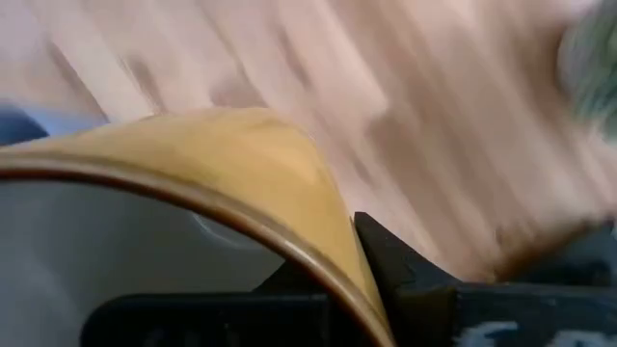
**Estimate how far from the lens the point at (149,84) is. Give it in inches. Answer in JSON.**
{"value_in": 11.0}

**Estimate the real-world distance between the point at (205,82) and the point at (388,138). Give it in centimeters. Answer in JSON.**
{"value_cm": 17.1}

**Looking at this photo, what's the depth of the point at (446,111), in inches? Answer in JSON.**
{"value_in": 10.8}

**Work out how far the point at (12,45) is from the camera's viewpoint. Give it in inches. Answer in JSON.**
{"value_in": 11.0}

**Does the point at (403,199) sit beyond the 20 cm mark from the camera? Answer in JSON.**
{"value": true}

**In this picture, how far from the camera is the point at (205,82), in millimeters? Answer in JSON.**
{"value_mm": 278}

